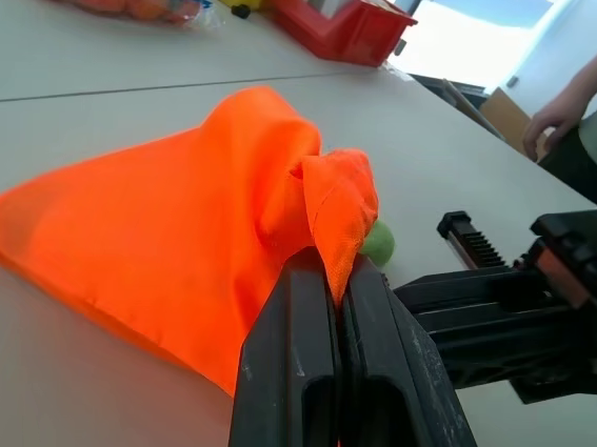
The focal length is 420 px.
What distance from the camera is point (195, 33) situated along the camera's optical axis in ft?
1.291

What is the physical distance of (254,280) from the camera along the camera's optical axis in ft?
0.341

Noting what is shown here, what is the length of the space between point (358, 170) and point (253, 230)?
0.034 metres

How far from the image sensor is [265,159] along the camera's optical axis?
0.401 ft

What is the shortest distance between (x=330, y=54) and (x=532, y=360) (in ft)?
1.527

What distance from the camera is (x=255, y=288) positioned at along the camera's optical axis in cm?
10.4

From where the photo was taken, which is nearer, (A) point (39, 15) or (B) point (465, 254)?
(B) point (465, 254)

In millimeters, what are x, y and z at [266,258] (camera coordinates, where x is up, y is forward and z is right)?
(-9, 103, -8)

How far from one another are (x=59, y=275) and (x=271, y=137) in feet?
0.285

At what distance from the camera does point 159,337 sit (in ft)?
0.446

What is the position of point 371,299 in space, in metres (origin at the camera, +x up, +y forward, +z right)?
(-0.013, 0.071, 0.012)

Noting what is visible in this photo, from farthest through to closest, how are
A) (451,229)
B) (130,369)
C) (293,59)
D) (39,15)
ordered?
(293,59) > (39,15) > (451,229) > (130,369)

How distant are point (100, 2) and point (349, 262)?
0.342 meters

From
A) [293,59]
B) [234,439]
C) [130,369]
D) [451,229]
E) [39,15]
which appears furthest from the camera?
[293,59]

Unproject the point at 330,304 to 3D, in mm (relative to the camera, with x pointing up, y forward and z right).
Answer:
(-14, 71, 5)

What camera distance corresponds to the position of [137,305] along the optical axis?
138 millimetres

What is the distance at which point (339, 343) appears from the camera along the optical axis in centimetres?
6.8

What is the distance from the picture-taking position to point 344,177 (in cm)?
9.5

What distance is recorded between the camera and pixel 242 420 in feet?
0.181

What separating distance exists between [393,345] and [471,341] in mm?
67

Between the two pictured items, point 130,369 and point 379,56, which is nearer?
point 130,369

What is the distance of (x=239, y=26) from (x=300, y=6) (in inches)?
3.54

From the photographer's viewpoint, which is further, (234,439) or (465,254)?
(465,254)
